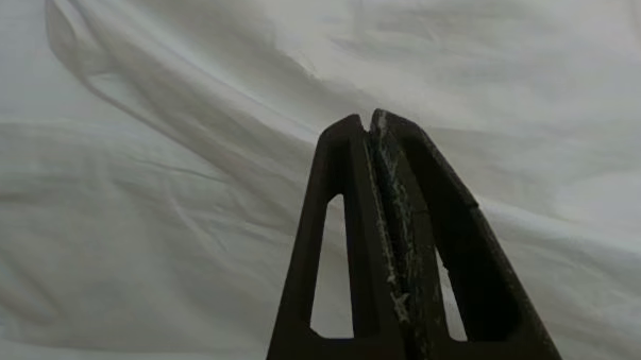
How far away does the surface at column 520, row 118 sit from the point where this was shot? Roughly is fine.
32 cm
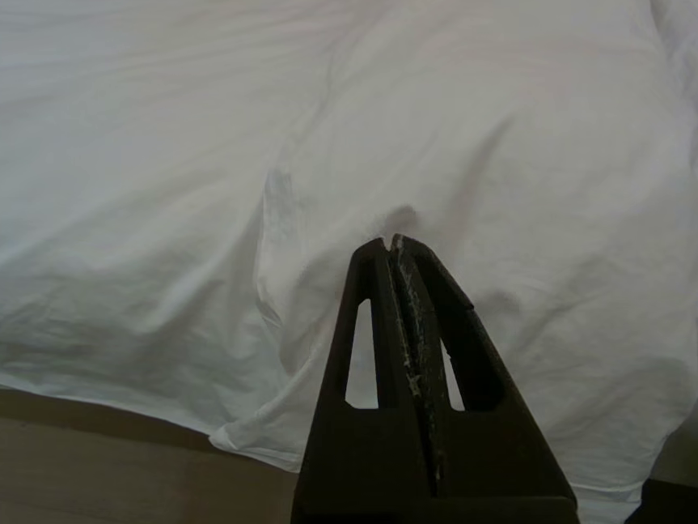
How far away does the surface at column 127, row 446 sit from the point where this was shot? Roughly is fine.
89 cm
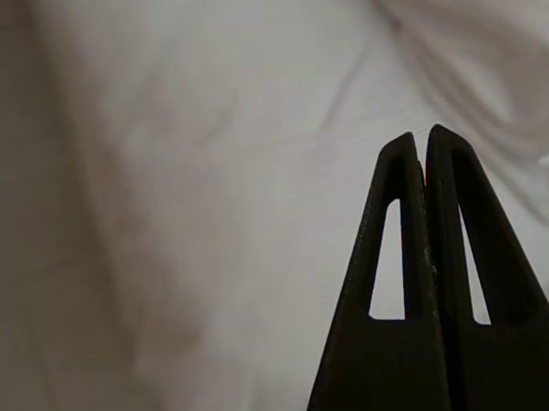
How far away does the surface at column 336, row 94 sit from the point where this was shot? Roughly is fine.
35 cm
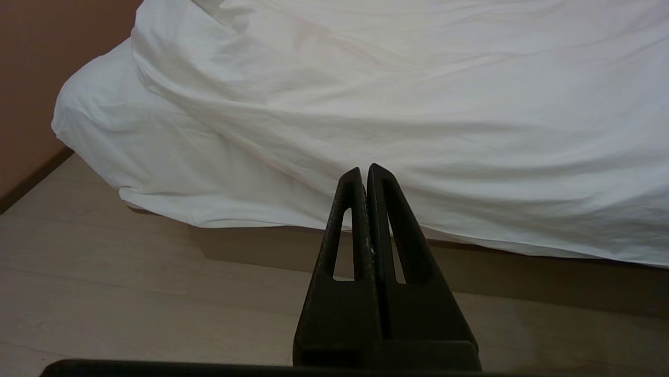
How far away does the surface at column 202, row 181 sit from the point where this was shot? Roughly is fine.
72 cm
